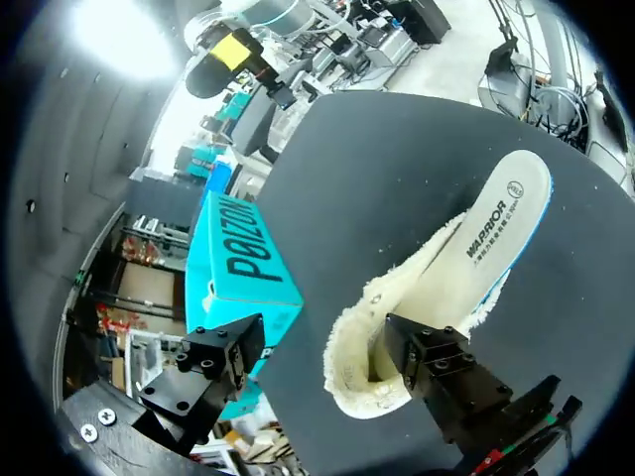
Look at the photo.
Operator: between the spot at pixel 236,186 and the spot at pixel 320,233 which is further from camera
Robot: spot at pixel 236,186
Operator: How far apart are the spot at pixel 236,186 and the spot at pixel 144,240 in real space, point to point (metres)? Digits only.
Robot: 3.108
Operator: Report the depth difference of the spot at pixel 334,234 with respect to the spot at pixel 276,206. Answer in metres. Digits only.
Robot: -0.176
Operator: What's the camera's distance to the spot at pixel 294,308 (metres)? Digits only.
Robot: 0.338
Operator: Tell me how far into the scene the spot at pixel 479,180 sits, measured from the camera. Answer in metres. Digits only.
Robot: 0.180
